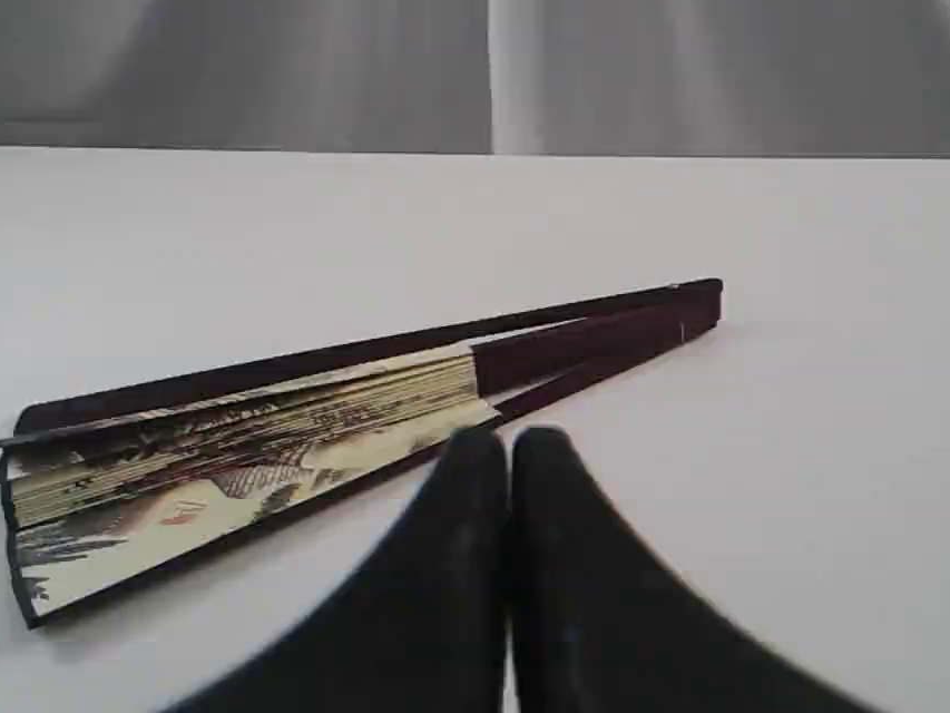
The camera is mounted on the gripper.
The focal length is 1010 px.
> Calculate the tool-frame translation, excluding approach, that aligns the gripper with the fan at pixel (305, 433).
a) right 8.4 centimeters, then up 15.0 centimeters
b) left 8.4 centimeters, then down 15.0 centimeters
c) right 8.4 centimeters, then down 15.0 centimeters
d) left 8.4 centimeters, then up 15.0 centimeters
b
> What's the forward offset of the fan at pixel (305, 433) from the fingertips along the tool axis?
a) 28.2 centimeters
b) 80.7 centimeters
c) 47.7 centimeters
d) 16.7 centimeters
a
